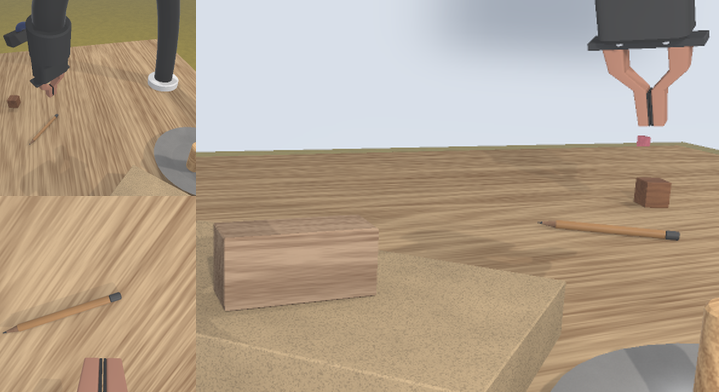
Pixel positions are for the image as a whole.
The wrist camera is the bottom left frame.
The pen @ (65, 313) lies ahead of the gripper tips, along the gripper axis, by 9 cm.
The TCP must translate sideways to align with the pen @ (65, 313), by 4 cm to the left.
